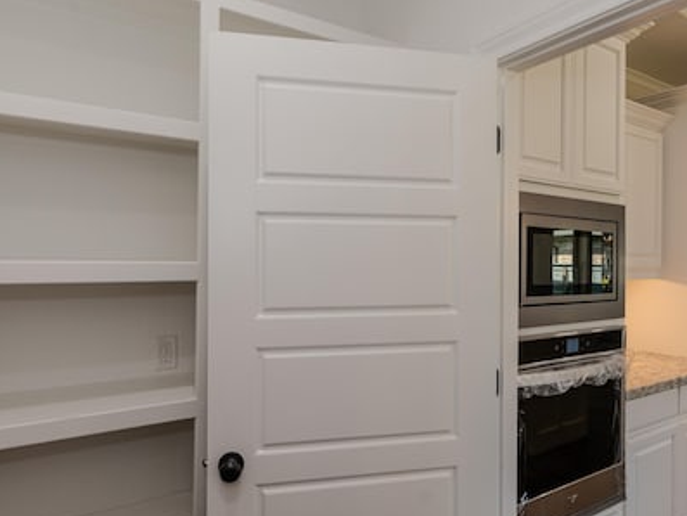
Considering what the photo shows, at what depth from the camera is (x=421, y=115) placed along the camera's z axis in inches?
54.4

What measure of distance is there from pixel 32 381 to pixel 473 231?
146 centimetres

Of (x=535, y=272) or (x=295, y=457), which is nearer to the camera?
(x=295, y=457)

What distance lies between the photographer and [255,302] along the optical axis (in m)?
1.29

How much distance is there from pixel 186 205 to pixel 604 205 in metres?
1.70

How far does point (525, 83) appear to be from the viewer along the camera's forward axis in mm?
1632

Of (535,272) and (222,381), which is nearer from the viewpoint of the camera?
(222,381)

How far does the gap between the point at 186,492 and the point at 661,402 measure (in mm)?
2179

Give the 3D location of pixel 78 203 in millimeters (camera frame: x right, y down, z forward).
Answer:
(-875, -182, 1547)

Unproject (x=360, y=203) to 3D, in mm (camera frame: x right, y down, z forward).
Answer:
(54, -160, 1336)

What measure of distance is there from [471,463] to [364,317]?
0.58 meters

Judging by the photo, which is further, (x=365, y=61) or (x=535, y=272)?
(x=535, y=272)

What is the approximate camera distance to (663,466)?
219cm

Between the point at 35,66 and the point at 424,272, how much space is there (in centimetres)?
139

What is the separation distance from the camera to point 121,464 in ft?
5.24

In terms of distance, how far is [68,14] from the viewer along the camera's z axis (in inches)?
59.8

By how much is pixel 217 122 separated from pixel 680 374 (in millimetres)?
2483

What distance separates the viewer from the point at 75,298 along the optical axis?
1536 millimetres

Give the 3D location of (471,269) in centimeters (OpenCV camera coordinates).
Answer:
(40, 3, 141)

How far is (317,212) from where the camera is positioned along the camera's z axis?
132 centimetres

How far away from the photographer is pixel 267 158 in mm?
1302
